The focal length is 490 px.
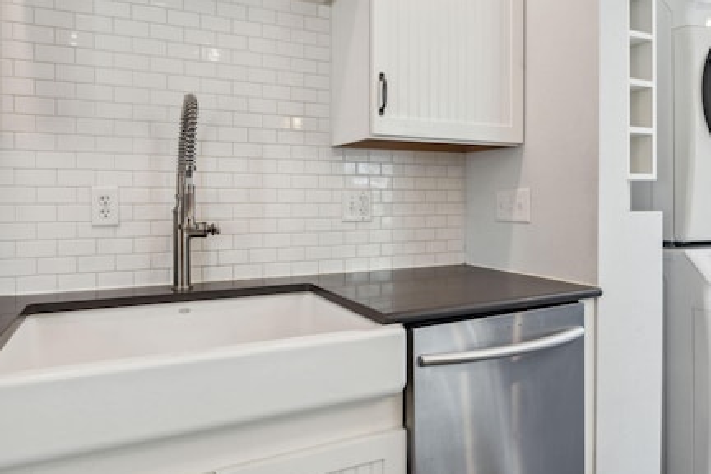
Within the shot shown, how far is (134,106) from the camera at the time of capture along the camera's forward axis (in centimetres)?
155

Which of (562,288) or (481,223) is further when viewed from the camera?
(481,223)

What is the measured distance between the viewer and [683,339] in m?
1.84

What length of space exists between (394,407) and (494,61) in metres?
1.26

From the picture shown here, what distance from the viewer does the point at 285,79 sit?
70.1 inches

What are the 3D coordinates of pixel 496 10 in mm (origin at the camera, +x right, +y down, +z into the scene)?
(511, -827, 1767)

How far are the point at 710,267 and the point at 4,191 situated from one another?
2.35m

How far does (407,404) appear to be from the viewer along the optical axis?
1.24 meters

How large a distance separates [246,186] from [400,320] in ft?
2.72

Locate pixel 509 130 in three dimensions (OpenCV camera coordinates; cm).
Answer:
(57, -39, 181)

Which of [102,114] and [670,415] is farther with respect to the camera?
[670,415]

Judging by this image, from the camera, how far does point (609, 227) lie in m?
1.59

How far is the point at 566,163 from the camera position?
1667 mm

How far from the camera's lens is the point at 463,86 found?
5.65 feet

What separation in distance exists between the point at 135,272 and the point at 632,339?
1.64m

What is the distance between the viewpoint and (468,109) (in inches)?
68.4

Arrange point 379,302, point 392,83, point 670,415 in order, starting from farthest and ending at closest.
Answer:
1. point 670,415
2. point 392,83
3. point 379,302

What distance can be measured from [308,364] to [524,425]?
0.70 m

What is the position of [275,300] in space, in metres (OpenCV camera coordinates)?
(-0.27, 0.21, 1.62)

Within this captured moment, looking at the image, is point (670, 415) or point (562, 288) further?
point (670, 415)

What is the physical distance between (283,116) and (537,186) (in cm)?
96

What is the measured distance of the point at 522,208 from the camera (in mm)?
1846

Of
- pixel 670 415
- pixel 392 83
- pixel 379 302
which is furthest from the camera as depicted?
pixel 670 415
